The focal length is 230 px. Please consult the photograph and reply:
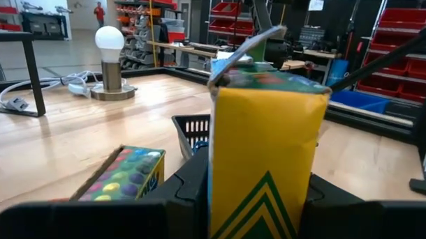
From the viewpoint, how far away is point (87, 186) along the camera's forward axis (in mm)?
98

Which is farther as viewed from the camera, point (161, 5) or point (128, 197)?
point (161, 5)

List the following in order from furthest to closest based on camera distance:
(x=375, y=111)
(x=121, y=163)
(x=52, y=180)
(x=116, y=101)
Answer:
(x=375, y=111), (x=116, y=101), (x=52, y=180), (x=121, y=163)

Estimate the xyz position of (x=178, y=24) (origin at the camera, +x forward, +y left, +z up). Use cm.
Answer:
(279.1, 41.8, 118.3)

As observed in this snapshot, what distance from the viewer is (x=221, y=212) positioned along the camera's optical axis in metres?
0.062

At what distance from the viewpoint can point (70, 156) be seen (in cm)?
29.0

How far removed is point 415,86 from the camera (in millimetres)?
3040

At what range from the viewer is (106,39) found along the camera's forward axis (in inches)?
18.77

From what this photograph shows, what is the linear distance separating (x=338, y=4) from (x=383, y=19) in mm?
739

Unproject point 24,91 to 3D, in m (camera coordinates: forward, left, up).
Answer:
(0.503, 0.418, 0.062)

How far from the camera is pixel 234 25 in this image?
4.432 meters

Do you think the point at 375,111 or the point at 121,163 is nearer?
the point at 121,163

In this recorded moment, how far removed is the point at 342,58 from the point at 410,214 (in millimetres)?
4299

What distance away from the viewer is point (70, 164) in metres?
0.275

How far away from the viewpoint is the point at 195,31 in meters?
5.212

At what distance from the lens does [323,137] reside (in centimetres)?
41.7

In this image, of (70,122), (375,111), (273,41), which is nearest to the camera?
(70,122)

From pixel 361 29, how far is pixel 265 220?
14.442 feet

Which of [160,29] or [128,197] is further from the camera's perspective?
[160,29]

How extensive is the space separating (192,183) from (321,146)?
0.370m

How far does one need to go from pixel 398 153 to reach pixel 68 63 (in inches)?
196.82

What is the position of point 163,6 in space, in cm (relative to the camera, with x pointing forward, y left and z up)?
(281.9, 62.3, 141.4)

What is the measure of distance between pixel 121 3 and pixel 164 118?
335.9cm
